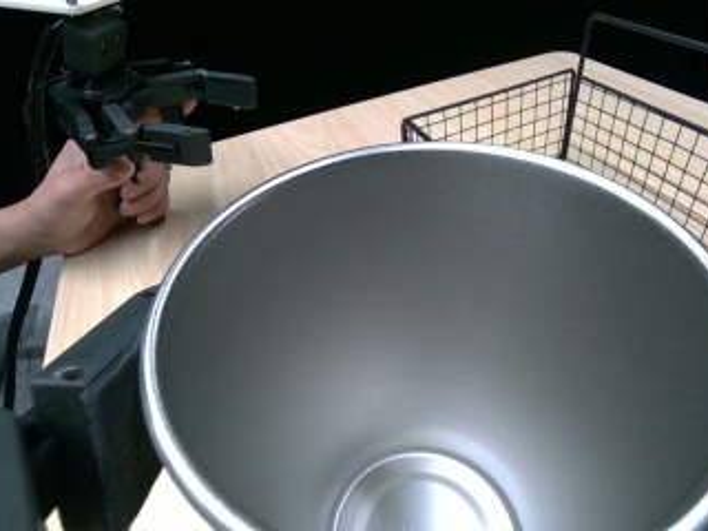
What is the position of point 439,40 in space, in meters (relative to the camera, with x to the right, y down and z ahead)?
(0.199, -0.524, 1.116)

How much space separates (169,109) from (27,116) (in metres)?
0.10

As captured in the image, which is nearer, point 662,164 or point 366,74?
point 662,164

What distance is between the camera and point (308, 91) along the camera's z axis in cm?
103.3

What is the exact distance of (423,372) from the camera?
109mm

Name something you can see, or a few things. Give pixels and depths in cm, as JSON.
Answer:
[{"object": "cup", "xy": [454, 344], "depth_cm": 10.4}]

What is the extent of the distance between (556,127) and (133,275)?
396 millimetres

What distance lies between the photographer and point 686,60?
1300 millimetres

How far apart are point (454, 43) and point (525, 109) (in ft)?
2.46

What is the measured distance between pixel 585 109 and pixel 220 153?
0.38m

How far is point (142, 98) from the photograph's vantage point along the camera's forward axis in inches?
13.77

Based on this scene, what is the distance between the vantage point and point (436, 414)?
113 mm

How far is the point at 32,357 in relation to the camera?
1.30 metres

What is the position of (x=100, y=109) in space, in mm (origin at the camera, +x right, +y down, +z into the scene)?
(-168, -103, 318)

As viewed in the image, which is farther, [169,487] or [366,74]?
[366,74]

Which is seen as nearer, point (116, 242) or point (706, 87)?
point (116, 242)

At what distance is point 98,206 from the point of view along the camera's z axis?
38.2 centimetres

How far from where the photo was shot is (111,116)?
1.014 ft
